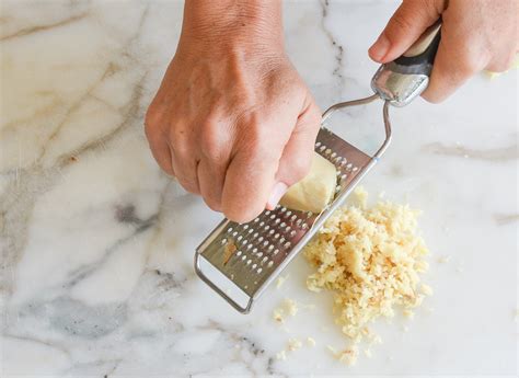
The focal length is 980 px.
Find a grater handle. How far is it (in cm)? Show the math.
Position in the image: (408, 70)
Edges: (384, 99), (440, 20)
Size in pixels = √((440 − 384)² + (99 − 20)²) = 97 px
Real size ≈ 5.7 cm
Depth = focal length × real size / size in pixels = 980 × 5.7 / 97 = 57.6 cm
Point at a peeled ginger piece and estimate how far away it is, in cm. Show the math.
Position in the image: (313, 187)
Edges: (293, 209), (333, 164)
Size in pixels = √((333 − 293)² + (209 − 164)²) = 60 px
Real size ≈ 3.6 cm
Depth = focal length × real size / size in pixels = 980 × 3.6 / 60 = 58.8 cm
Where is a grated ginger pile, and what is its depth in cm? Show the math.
Position in the image: (368, 265)
Edges: (353, 362), (379, 202)
Size in pixels = √((379 − 353)² + (362 − 202)²) = 162 px
Real size ≈ 10.2 cm
Depth = focal length × real size / size in pixels = 980 × 10.2 / 162 = 61.7 cm
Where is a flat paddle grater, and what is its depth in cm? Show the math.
Position in the image: (289, 228)
Edges: (219, 294), (438, 22)
Size in pixels = √((438 − 219)² + (294 − 22)²) = 349 px
Real size ≈ 21.6 cm
Depth = focal length × real size / size in pixels = 980 × 21.6 / 349 = 60.7 cm
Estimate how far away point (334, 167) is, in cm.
61.5
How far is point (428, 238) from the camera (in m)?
0.647
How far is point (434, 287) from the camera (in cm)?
63.4
